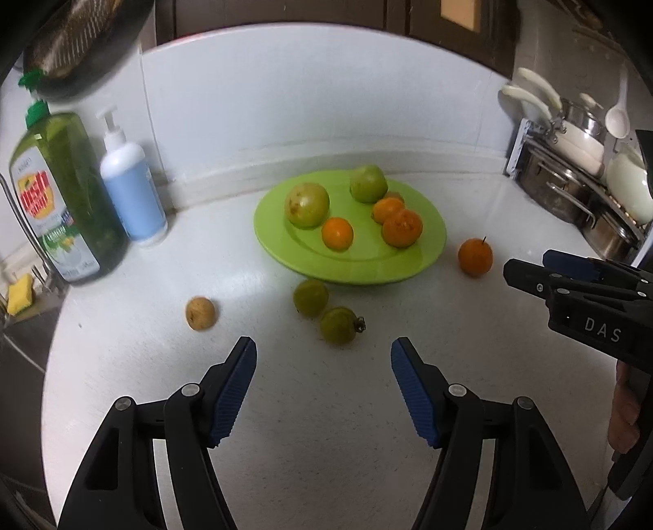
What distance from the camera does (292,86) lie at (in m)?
0.26

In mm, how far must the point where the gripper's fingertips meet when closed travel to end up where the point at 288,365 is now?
62

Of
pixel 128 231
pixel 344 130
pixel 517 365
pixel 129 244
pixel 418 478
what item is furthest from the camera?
pixel 344 130

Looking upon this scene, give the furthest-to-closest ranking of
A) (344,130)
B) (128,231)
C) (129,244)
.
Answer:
(344,130)
(129,244)
(128,231)

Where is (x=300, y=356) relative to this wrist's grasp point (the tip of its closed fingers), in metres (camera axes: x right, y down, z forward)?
(-0.017, 0.025, 0.052)

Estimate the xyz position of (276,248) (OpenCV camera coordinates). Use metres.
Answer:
(-0.045, -0.028, 0.237)

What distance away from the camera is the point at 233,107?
0.26 metres

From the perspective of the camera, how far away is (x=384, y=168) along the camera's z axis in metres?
0.39

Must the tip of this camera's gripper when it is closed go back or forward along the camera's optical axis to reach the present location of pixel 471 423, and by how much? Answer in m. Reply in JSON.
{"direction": "back", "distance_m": 0.076}

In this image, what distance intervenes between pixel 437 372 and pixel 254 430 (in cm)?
12.8

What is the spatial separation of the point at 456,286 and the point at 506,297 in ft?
0.22

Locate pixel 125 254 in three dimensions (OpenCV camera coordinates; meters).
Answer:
(-0.268, -0.031, 0.261)

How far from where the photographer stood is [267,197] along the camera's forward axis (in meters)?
0.30

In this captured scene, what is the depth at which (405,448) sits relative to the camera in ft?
0.44

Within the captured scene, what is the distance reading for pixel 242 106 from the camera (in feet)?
0.87

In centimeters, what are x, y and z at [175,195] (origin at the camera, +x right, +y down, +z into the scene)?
(-21.7, -12.0, 30.6)

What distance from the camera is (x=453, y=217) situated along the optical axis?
317mm

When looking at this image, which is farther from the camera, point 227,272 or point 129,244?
point 129,244

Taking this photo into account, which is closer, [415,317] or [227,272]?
[415,317]

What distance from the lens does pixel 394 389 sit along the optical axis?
0.17 metres

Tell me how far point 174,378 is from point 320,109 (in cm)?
36.8

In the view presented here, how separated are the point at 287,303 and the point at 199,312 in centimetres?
7.6

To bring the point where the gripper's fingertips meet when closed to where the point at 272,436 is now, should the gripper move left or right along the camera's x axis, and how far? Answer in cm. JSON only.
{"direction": "left", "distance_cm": 3.4}

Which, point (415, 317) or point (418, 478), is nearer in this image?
point (418, 478)

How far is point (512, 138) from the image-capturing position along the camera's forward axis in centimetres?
42.0

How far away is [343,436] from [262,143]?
35.8cm

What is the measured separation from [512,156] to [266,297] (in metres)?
0.62
